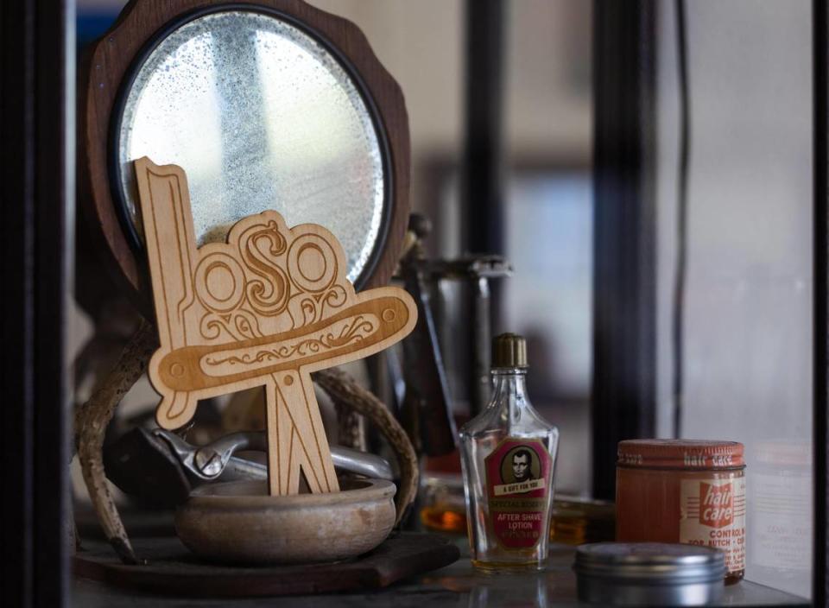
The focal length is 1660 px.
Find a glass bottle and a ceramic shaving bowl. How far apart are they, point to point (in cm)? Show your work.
Glass bottle: at (509, 468), depth: about 83.2 cm
Ceramic shaving bowl: at (286, 522), depth: about 76.7 cm
Offset in the image plane: about 10.8 cm
Depth offset = 83.2 - 76.7 = 6.5 cm
Straight-line distance = sqrt(offset in the image plane^2 + depth offset^2) = sqrt(10.8^2 + 6.5^2) = 12.6 cm
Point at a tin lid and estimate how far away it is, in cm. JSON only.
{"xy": [650, 563], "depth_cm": 73.4}
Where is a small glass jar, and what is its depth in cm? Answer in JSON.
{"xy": [683, 495], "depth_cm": 80.3}
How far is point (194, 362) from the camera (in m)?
0.776
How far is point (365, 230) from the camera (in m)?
0.883
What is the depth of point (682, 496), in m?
0.803
